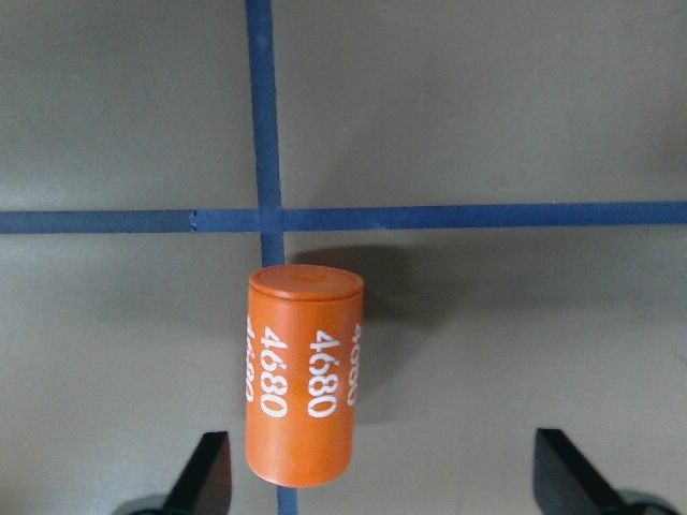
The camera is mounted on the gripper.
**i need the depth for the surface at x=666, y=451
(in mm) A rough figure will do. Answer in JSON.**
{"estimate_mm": 220}

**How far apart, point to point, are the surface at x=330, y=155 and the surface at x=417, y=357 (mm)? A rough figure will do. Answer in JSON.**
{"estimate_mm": 93}

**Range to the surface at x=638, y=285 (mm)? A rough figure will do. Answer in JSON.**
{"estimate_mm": 205}

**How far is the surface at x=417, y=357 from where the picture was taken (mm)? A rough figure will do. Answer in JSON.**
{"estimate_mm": 214}

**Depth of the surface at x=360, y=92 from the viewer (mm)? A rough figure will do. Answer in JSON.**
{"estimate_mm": 191}

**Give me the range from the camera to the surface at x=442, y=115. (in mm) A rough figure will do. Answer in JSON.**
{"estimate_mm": 192}

